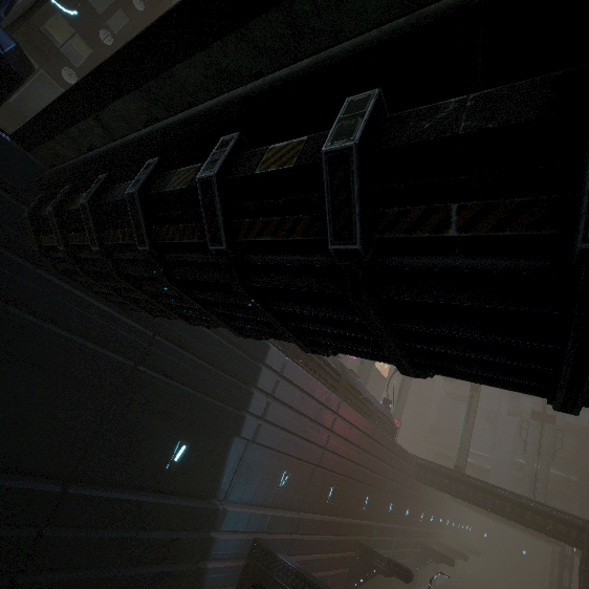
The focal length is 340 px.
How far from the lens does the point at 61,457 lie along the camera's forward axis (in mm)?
7720

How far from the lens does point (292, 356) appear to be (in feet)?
50.6

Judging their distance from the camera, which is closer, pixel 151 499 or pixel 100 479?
pixel 100 479

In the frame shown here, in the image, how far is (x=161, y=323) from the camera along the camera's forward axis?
9.54 m

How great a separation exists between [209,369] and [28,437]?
485 cm

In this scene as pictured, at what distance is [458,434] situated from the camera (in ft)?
181

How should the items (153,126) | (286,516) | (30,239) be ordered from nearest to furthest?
(153,126) < (30,239) < (286,516)

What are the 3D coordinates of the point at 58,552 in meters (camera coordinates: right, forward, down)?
(-5.61, 7.61, 6.14)

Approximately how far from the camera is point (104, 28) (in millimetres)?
16519

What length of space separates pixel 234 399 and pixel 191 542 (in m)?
4.74

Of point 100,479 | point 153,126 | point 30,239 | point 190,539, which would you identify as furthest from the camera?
point 190,539

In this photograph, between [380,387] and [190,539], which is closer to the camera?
[190,539]

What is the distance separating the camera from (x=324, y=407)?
17.5 m

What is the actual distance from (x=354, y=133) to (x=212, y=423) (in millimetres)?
10952

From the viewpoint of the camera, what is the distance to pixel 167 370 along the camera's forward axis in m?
9.59

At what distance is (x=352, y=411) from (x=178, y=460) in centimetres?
1184

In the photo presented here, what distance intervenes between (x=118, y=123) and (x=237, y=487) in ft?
41.4

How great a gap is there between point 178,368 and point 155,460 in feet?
9.26

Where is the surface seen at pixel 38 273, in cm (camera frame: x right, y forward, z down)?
(-544, 695, -44)

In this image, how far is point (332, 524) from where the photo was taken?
18.9 meters

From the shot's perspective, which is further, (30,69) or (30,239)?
(30,69)

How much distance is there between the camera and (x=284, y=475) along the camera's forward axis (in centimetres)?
1501

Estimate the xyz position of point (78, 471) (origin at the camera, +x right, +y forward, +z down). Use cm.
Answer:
(-538, 804, 440)
